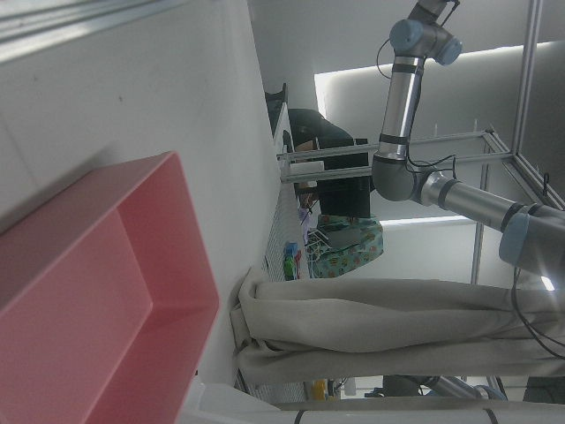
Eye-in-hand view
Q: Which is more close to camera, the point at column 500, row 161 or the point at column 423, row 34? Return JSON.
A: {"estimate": "point at column 423, row 34"}
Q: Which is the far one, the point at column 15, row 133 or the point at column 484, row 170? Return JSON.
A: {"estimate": "point at column 484, row 170"}
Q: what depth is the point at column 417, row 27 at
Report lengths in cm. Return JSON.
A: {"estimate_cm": 103.1}
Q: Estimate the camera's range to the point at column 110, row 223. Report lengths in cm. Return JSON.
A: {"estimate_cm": 51.1}
